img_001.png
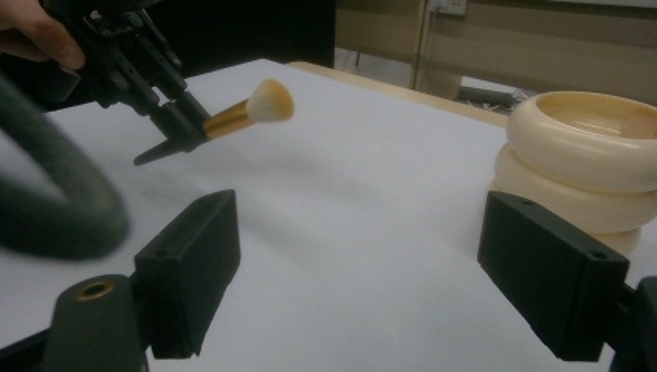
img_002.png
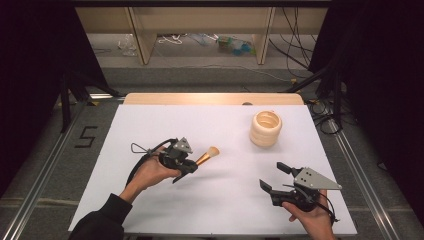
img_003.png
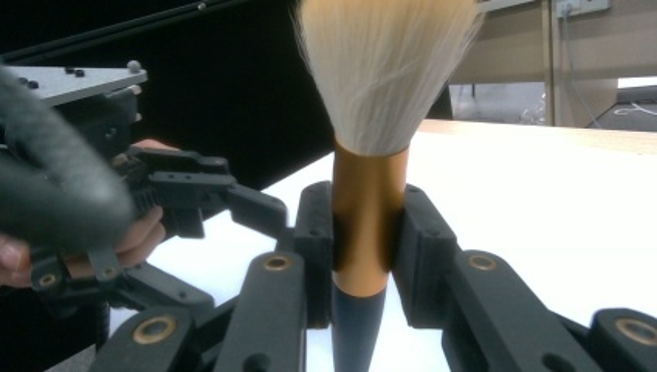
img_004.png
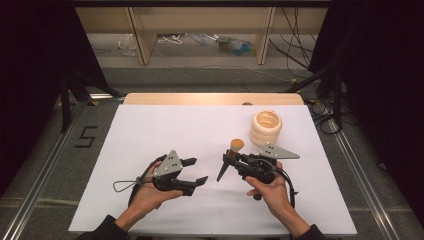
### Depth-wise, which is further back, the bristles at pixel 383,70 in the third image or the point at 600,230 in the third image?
point at 600,230 in the third image

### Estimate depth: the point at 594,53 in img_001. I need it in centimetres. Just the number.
131

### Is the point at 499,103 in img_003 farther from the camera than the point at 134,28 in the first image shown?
Yes.

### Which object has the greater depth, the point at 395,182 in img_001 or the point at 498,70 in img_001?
point at 498,70 in img_001

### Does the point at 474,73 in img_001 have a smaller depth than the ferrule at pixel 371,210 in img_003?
No.

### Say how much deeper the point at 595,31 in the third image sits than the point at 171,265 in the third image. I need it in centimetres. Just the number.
87

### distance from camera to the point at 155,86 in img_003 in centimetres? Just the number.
81

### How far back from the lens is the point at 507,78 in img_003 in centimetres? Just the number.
162

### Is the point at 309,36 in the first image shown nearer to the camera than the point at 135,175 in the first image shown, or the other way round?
point at 135,175 in the first image shown

